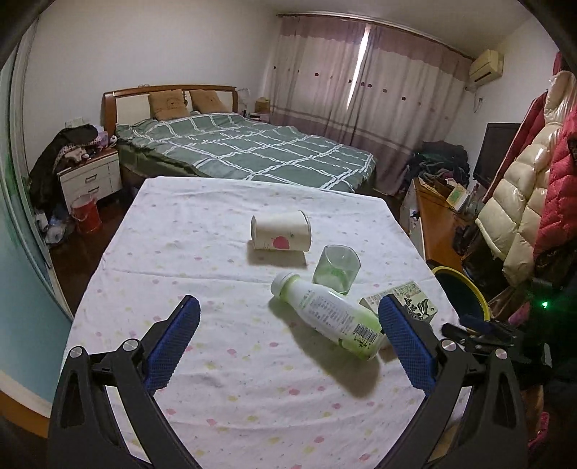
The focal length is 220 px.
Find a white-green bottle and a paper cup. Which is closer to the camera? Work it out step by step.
White-green bottle: pixel (349, 324), depth ≈ 21.1 cm
Paper cup: pixel (275, 232), depth ≈ 33.5 cm
Depths: 21.1 < 33.5
Closer: white-green bottle
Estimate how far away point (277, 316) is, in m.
0.266
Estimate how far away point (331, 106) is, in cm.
276.6
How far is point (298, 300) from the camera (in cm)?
25.0
